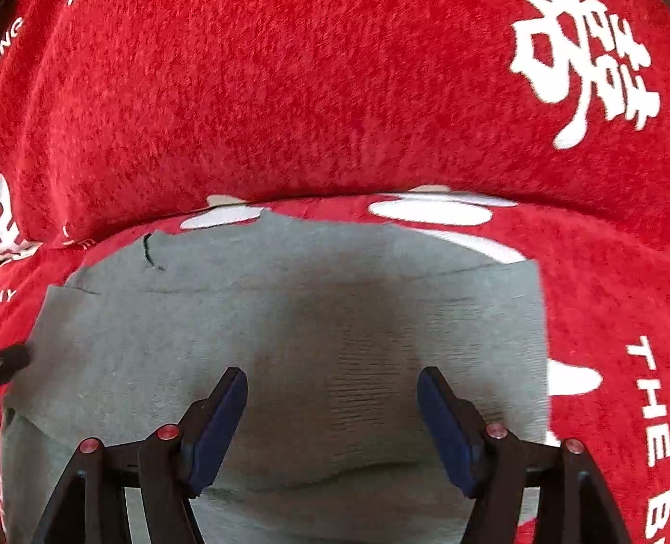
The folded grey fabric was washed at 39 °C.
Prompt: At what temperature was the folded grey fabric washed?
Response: 39 °C

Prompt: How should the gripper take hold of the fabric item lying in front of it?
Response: Pinch a fold gently, then lift slowly

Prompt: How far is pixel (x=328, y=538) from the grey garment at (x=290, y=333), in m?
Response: 0.107m

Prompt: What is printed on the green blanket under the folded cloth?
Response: The blanket is red, not green; it has white lettering and shapes

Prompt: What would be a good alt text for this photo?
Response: Two dark gripper fingers reach toward folded grey fabric on a red covering with white print.

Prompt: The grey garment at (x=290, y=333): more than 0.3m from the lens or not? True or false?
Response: false

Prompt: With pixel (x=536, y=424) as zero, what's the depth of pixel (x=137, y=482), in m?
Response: -0.045m

